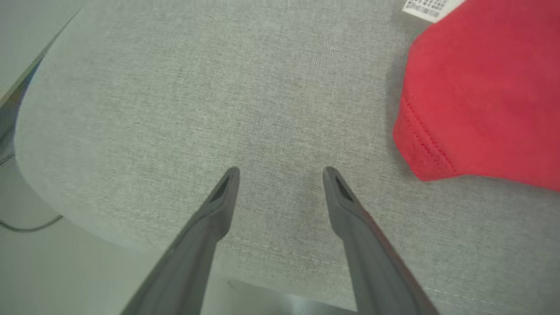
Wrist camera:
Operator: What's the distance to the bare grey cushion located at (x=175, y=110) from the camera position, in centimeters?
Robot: The bare grey cushion located at (x=175, y=110) sits about 13.5 cm away.
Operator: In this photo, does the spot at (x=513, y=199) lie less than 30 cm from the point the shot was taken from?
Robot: Yes.
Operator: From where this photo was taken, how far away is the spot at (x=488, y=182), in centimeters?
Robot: About 11.4 cm.
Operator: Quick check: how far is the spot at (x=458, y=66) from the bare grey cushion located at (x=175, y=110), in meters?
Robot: I get 0.159 m.
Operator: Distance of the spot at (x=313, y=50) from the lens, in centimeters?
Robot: 13.8 cm or so.
